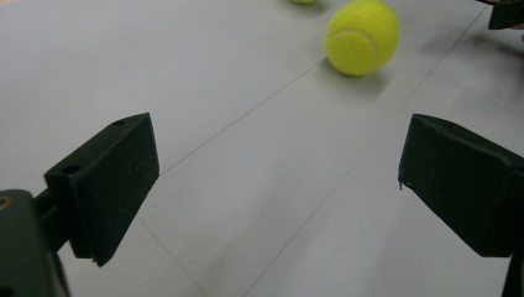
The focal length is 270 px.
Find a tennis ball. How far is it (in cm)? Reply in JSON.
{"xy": [361, 38], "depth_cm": 22.5}
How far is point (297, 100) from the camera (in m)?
0.238
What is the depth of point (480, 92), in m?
0.276
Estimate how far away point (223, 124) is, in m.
0.211
